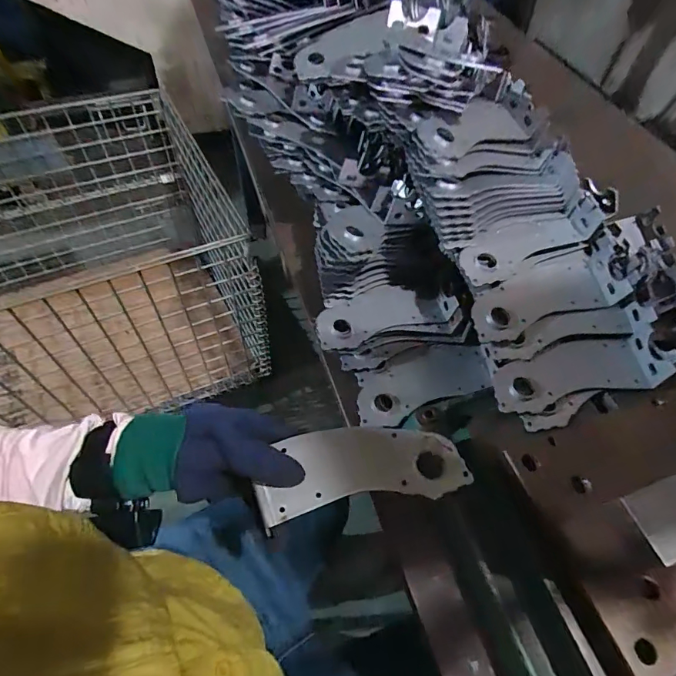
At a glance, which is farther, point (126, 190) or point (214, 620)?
point (126, 190)

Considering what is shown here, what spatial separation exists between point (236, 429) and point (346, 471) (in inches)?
3.74

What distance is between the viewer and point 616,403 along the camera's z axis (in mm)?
424

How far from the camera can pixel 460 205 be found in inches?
17.66

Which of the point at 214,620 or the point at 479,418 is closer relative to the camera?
the point at 214,620

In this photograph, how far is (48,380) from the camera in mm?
855

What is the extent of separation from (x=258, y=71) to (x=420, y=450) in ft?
2.128

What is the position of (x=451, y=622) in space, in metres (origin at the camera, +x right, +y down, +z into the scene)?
(0.102, 0.256, 0.385)

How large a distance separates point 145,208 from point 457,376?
3.726 feet

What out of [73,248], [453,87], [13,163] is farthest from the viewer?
[73,248]

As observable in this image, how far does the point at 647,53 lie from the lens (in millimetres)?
1232

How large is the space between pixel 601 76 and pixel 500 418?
1.403 m

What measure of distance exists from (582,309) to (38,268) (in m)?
1.405

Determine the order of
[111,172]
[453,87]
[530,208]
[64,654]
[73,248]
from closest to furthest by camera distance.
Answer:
[64,654]
[453,87]
[530,208]
[111,172]
[73,248]

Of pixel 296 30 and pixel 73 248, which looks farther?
pixel 73 248

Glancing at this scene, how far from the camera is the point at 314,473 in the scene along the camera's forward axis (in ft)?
1.148

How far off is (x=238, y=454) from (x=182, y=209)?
1.188 m

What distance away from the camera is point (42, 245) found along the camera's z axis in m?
1.214

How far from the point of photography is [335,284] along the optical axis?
50.7cm

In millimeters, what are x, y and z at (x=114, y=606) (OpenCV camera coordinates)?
(-131, 158, 252)

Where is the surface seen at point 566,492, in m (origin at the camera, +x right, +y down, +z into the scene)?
(0.191, 0.129, 0.359)

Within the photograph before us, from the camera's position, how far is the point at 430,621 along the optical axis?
385 mm

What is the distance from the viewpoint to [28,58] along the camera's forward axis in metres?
1.714
